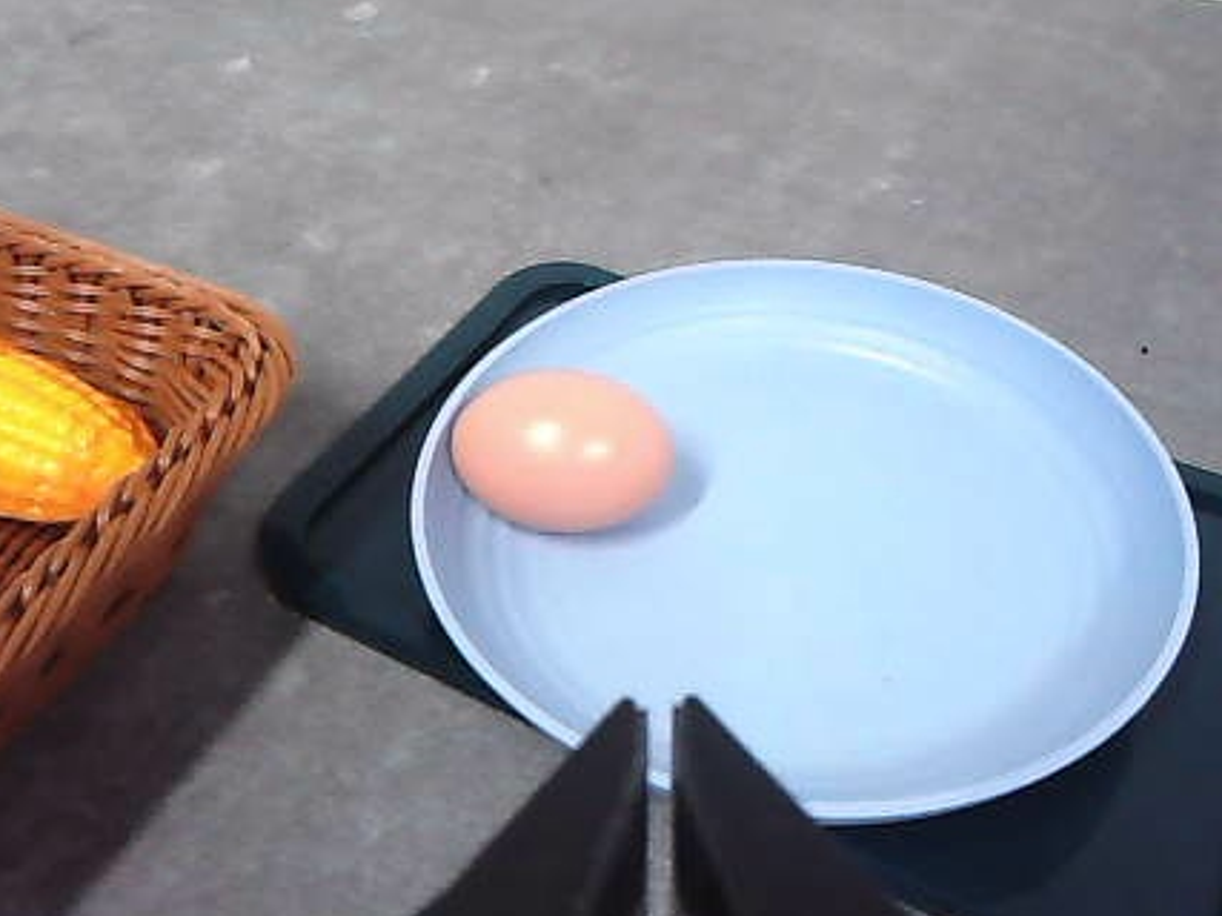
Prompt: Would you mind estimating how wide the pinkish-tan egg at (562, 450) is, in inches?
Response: About 2.3 inches

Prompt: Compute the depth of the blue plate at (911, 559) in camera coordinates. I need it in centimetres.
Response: About 34.9 centimetres

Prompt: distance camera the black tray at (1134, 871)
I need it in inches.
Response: About 11.4 inches

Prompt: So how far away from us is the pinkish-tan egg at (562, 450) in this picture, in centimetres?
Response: About 32.9 centimetres

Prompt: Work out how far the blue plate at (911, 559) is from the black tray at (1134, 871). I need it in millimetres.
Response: About 94 millimetres

